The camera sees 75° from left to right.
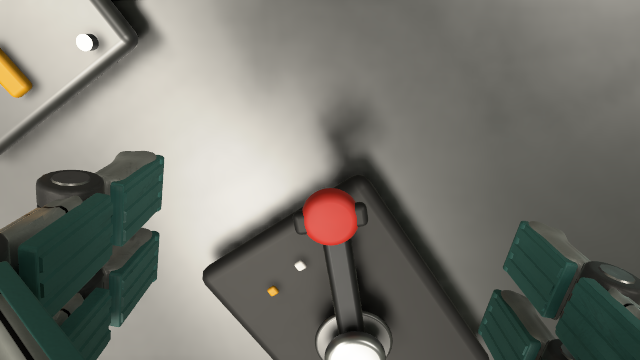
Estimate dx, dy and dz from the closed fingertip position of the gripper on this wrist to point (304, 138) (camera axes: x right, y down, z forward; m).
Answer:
(-0.014, -0.049, 0.102)

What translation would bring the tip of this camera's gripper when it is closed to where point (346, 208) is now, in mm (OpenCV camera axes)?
(8, -11, 48)

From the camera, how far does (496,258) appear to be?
0.907 ft

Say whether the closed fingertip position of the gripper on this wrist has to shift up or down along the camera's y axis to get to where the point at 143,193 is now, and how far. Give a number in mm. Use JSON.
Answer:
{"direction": "up", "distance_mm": 20}

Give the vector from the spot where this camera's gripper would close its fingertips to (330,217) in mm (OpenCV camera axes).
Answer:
(0, -7, 50)

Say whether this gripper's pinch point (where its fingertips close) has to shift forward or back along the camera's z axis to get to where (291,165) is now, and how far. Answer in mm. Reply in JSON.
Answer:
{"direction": "forward", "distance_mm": 108}

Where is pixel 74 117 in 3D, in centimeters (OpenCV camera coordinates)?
(-14.5, -3.7, 24.6)

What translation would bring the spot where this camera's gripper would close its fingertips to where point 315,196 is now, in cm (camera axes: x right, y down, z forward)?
(-0.7, -1.7, 5.0)

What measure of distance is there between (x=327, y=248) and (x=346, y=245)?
0.011 metres

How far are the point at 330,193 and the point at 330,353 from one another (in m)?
0.103

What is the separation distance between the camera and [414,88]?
0.781 ft

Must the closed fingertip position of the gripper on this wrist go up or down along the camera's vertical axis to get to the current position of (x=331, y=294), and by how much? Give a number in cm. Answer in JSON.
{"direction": "down", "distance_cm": 4.7}

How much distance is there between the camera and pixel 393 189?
0.853ft

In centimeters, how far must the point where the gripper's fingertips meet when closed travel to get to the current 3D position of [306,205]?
5.3

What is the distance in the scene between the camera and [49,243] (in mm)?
81

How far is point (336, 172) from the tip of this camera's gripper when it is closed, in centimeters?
11.3

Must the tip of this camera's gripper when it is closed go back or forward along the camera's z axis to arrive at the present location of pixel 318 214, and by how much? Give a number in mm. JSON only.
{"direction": "forward", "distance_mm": 49}

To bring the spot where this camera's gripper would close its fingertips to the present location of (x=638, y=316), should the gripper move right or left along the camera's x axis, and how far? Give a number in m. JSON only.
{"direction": "right", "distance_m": 0.069}

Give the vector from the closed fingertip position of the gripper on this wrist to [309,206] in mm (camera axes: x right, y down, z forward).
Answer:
(-10, -12, 49)

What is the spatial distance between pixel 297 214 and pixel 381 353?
103 millimetres
